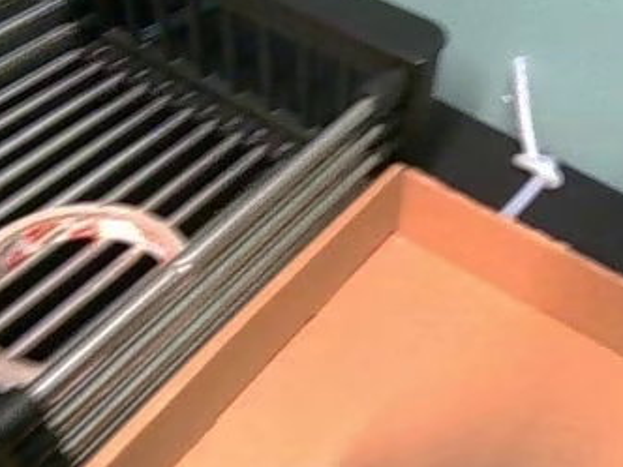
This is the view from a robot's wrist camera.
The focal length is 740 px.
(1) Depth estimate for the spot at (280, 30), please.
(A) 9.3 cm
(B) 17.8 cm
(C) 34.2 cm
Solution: (C)
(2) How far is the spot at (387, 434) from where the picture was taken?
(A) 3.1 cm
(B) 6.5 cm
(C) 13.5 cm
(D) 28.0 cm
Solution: (D)
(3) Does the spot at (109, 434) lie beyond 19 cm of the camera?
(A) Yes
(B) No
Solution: (A)
